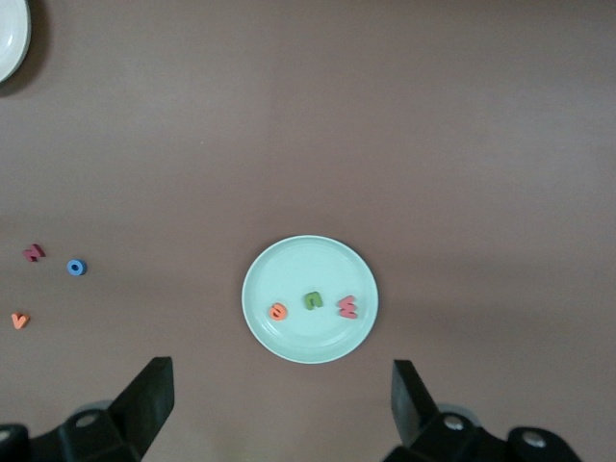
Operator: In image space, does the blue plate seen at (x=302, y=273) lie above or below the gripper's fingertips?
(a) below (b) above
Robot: b
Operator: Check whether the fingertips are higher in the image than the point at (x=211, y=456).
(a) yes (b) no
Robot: a
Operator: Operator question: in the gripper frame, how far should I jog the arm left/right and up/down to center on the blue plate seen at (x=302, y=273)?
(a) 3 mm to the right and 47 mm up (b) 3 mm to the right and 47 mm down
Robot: b
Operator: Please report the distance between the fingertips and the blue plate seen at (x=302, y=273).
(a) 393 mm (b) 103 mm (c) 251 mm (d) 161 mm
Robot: a
